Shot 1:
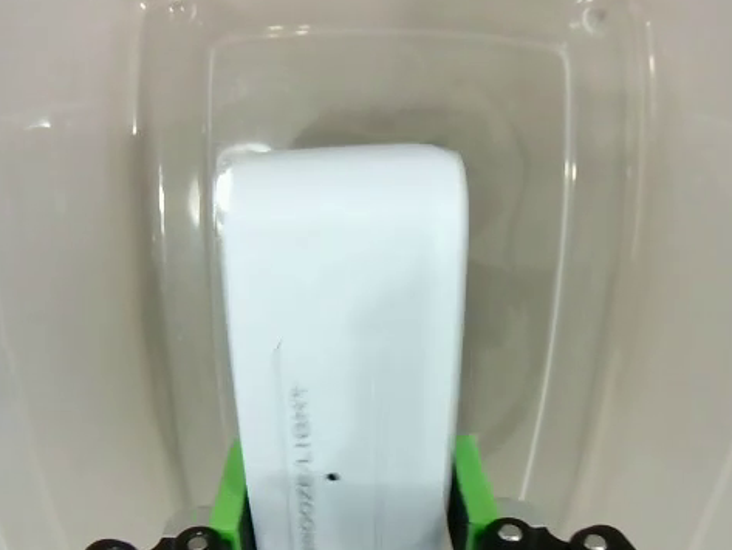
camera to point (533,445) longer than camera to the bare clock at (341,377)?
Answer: Yes
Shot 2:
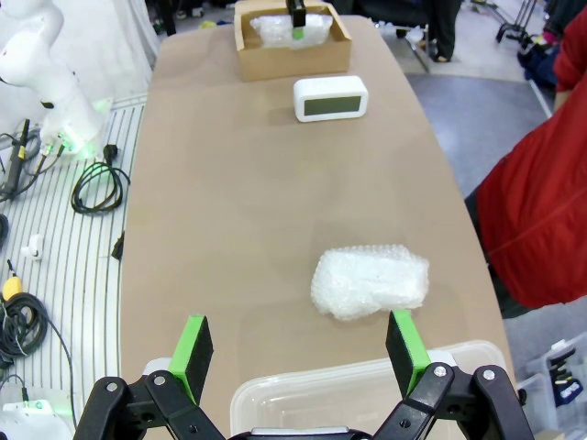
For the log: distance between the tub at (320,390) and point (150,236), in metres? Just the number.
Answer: 0.359
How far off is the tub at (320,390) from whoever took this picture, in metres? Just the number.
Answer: 0.377
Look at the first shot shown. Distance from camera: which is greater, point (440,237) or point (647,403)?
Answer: point (647,403)
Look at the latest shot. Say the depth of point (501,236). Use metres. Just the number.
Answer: 0.606
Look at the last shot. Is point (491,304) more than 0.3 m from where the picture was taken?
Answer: Yes
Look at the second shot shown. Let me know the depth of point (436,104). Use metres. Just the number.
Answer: 1.937
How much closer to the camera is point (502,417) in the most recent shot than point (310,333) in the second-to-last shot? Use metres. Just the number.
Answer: 0.034
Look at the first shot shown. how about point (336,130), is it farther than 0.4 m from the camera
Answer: No
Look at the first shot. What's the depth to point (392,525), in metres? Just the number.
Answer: 0.111
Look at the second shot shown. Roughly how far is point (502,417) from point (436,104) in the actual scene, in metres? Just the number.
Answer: 2.221
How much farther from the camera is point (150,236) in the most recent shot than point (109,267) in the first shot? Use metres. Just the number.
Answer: 0.340
